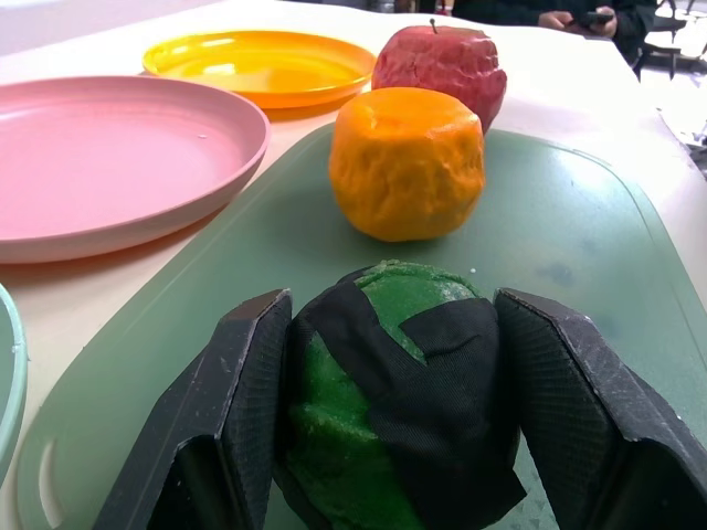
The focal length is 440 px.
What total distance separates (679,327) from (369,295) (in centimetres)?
14.6

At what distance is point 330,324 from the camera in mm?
87

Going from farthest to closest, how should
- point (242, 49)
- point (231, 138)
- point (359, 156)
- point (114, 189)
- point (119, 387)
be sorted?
point (242, 49) > point (231, 138) > point (114, 189) > point (359, 156) > point (119, 387)

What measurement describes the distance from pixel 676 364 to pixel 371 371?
13.3cm

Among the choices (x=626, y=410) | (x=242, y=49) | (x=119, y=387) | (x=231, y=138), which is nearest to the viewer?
(x=626, y=410)

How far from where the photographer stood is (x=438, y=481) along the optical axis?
73 mm

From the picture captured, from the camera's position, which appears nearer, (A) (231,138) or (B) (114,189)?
(B) (114,189)

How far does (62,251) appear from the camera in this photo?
16.1 cm

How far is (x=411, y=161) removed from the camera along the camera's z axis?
0.530 ft

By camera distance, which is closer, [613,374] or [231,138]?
[613,374]

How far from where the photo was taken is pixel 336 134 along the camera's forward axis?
0.601 ft

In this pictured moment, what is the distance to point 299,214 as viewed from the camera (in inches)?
8.39

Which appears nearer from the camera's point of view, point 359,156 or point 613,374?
point 613,374

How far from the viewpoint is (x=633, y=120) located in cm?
36.2

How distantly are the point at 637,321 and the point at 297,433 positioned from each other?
0.487 ft

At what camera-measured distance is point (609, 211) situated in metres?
0.232

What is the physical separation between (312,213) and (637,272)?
0.495 ft

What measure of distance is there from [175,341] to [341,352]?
86 mm

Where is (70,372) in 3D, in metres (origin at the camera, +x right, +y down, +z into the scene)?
(-0.088, 0.033, 0.134)

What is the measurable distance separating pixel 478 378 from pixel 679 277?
0.541 feet

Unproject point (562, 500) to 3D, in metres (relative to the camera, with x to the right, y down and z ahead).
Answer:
(0.036, 0.040, 0.074)

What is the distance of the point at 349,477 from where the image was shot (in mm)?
75

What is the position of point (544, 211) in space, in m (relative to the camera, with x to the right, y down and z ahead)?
(0.099, -0.029, 0.227)
